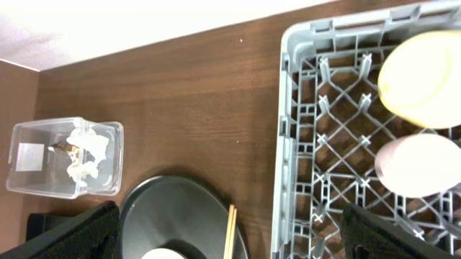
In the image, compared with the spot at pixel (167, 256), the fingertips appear higher.
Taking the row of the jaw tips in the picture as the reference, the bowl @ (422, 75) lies above it.
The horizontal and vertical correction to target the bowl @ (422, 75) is 227mm right and 15mm up.
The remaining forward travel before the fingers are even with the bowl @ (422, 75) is 203mm.
